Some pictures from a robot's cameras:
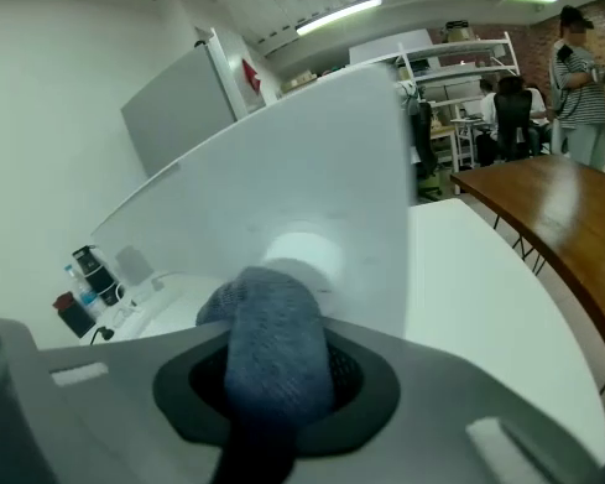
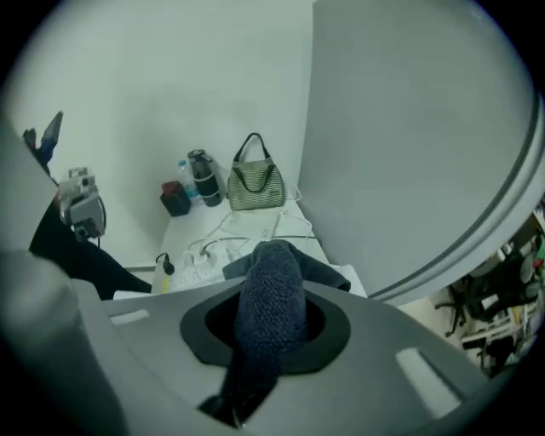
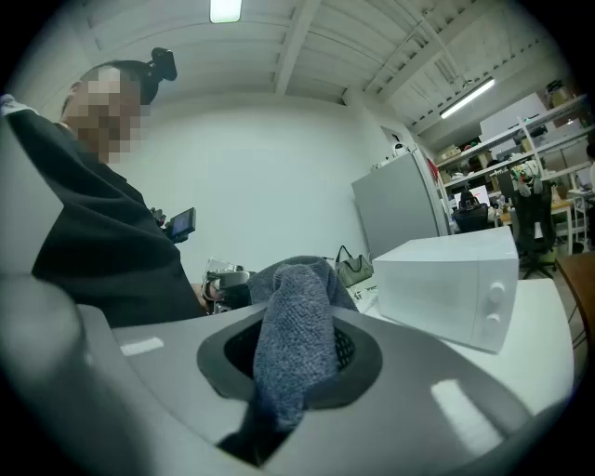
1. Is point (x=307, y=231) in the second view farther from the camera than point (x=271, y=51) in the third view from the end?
no
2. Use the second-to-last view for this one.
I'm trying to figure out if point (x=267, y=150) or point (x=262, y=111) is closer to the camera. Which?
point (x=262, y=111)
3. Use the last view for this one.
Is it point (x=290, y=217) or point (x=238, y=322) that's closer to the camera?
point (x=238, y=322)
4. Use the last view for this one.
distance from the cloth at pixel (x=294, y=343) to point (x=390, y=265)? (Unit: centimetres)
about 48.8 centimetres
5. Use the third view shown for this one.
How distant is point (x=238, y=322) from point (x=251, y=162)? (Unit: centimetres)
about 108.2 centimetres
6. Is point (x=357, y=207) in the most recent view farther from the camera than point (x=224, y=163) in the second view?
yes
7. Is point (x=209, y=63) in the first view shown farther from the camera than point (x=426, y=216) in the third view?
no
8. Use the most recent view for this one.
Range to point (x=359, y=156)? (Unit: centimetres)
about 127.2 centimetres
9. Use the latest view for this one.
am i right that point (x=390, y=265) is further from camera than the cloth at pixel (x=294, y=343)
yes
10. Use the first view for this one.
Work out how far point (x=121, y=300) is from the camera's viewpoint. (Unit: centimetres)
about 50.3 centimetres
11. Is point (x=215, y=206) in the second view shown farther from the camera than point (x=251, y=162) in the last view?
no
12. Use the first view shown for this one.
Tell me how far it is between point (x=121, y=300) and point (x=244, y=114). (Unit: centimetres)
about 79.6 centimetres
